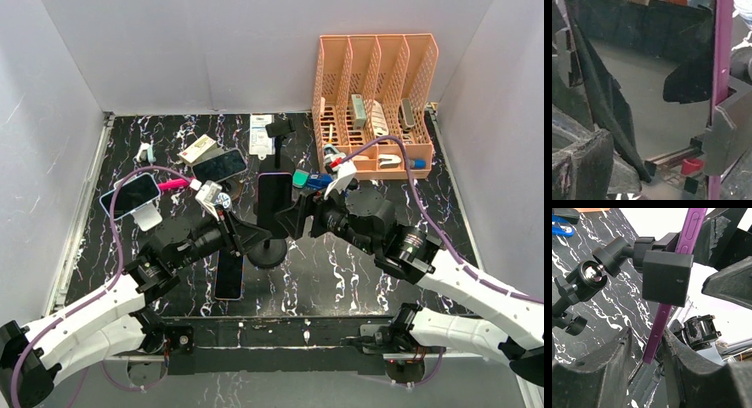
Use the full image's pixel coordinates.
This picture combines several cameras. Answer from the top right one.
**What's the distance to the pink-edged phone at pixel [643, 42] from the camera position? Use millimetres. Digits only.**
142

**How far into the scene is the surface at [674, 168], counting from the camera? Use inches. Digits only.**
7

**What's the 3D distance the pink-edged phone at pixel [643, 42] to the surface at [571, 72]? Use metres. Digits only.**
0.04

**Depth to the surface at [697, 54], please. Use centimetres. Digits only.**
13

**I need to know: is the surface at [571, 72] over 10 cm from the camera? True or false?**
true

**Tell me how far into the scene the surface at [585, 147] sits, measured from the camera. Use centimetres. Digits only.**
13

